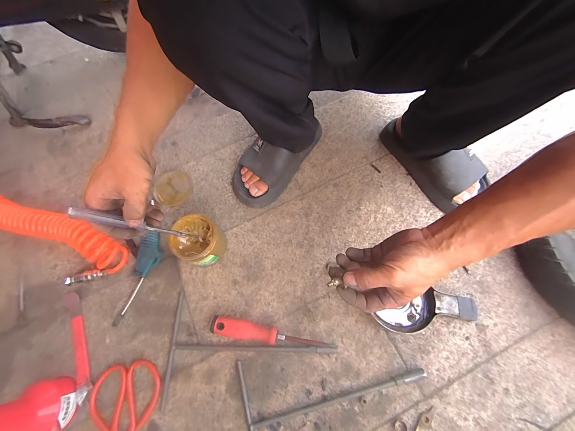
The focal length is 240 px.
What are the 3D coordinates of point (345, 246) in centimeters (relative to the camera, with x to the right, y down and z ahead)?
(11.3, 6.0, 47.5)

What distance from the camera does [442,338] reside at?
39.9 cm

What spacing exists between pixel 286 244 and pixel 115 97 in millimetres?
647

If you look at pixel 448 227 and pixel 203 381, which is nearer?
pixel 448 227

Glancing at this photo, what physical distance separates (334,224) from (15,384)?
61.7 cm

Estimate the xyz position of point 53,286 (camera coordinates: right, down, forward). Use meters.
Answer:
(-0.457, 0.139, 0.476)

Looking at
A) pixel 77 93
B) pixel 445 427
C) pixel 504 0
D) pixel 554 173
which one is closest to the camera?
pixel 504 0

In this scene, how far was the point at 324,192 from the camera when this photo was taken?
52.1 centimetres

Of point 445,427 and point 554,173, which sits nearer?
point 554,173

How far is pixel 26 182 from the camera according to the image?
1.884 feet

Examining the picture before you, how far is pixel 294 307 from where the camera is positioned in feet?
1.43

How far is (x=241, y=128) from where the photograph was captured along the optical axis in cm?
60.4

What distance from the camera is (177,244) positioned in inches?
17.14

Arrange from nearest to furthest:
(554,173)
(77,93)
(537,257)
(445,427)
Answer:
(554,173), (445,427), (537,257), (77,93)

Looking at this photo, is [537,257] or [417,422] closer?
[417,422]

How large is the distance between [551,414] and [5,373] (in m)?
0.87

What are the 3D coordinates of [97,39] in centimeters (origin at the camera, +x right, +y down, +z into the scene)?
(-48.5, -44.9, 62.1)

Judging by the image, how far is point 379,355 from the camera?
0.40m

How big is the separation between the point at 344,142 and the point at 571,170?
0.40m

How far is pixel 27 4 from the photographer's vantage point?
0.50m

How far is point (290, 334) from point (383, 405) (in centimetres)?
17.2

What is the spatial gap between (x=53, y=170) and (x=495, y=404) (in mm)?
979

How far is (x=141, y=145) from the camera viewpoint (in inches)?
12.02
